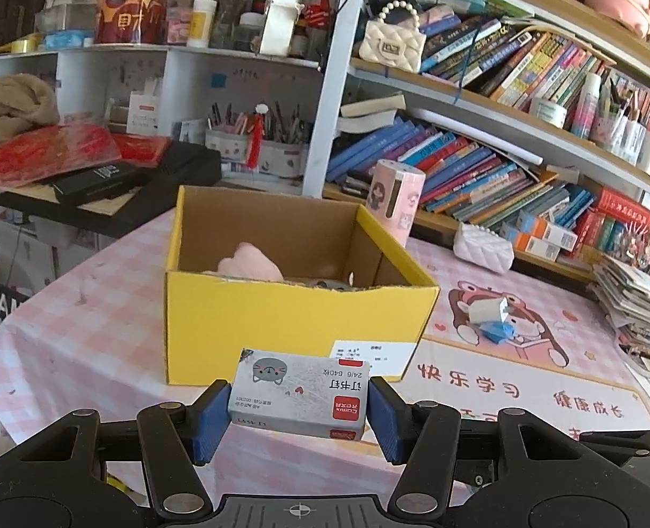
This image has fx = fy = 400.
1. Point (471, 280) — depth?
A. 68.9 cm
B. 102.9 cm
A
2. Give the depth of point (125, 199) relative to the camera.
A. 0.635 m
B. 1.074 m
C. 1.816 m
A
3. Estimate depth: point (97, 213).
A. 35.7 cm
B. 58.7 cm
B
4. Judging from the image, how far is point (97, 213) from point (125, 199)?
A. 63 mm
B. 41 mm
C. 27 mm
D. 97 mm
A
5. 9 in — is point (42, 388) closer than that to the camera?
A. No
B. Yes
A
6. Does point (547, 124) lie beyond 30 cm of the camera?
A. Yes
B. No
A
